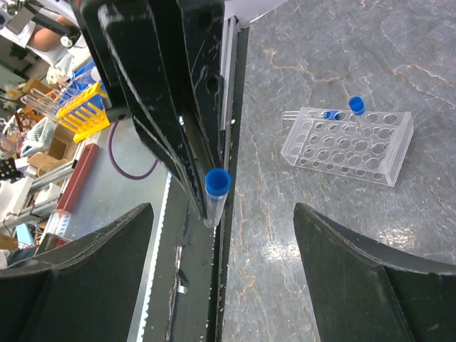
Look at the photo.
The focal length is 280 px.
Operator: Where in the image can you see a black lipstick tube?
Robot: I can't answer that: there isn't a black lipstick tube in the photo.
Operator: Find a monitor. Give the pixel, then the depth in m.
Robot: The camera can't see the monitor from here.
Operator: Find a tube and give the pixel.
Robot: column 216, row 192
